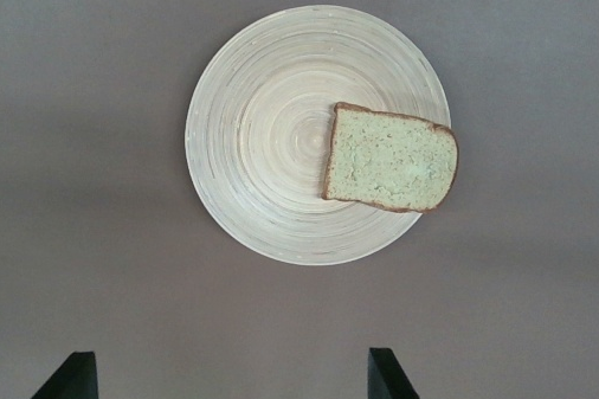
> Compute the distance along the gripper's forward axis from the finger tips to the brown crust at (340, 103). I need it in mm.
375 mm more.
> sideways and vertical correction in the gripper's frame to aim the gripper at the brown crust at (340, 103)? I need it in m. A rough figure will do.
The sideways and vertical offset from the gripper's axis to the brown crust at (340, 103) is 0.10 m right and 0.12 m up.
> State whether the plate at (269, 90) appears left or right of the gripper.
From what I can see, right.
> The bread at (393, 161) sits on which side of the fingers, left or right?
Going by the photo, right.
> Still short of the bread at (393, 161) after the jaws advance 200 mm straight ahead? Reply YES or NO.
YES
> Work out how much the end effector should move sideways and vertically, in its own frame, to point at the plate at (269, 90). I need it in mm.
To line the gripper up with the plate at (269, 90) in its own frame, it should move 16 mm right and 139 mm up.
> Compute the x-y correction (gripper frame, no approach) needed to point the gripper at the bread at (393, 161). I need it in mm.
The in-plane displacement from the gripper axis to the bread at (393, 161) amounts to 156 mm right and 58 mm up.
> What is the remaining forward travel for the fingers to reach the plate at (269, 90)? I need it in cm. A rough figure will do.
Approx. 38 cm.
